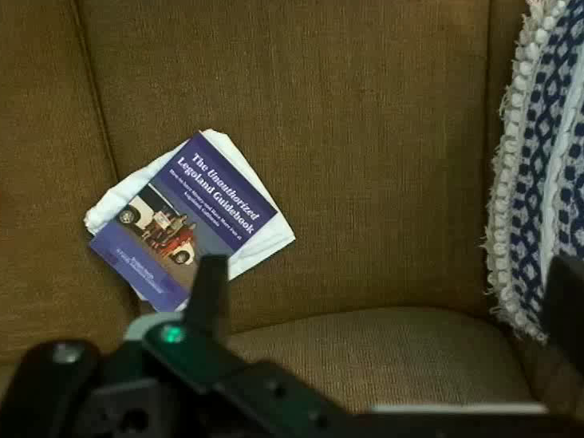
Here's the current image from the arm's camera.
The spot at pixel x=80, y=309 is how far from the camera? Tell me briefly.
About 85.8 cm from the camera.
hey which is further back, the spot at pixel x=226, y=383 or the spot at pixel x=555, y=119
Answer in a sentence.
The spot at pixel x=555, y=119 is deeper.
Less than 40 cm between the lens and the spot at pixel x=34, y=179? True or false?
false
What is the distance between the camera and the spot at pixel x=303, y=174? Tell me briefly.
Depth: 81.5 cm.
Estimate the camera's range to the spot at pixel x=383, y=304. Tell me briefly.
86.6 cm, roughly.
